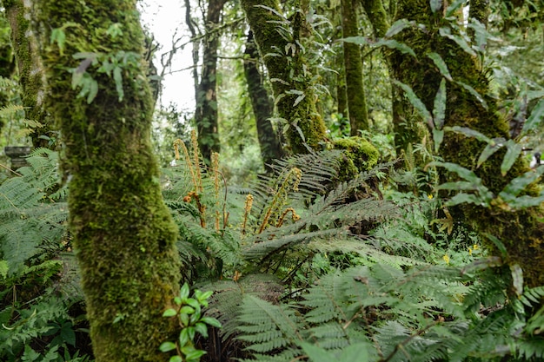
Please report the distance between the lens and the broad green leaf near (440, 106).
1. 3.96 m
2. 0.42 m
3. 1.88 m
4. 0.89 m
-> 3
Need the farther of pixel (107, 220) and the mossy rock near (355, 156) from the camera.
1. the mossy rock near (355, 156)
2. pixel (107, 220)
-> 1
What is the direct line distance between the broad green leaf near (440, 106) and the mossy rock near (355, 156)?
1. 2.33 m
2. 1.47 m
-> 2
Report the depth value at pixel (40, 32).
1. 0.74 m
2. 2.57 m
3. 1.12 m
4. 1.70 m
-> 4
